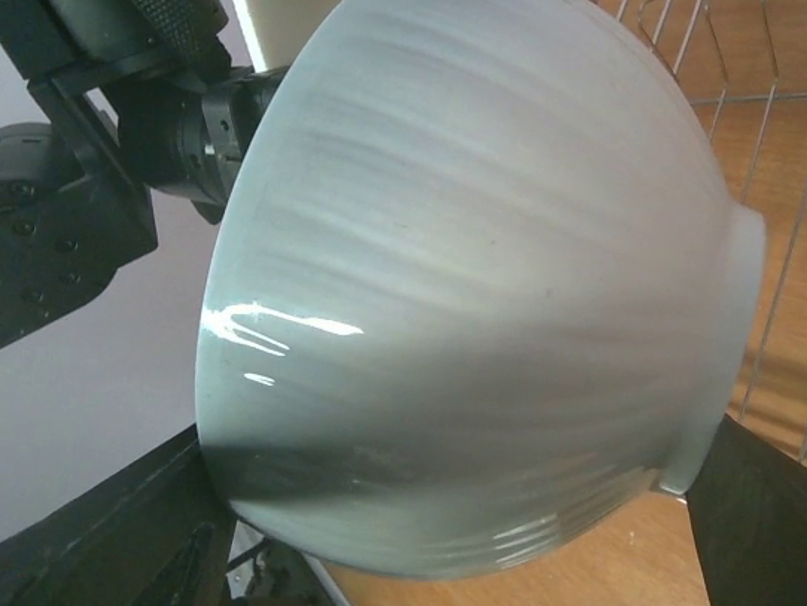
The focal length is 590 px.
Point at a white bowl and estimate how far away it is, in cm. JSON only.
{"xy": [484, 279], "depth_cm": 7.1}
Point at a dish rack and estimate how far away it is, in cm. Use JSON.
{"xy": [782, 3], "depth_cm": 37.5}
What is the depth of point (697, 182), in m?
0.087
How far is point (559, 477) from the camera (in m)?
0.080
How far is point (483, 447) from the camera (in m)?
0.075
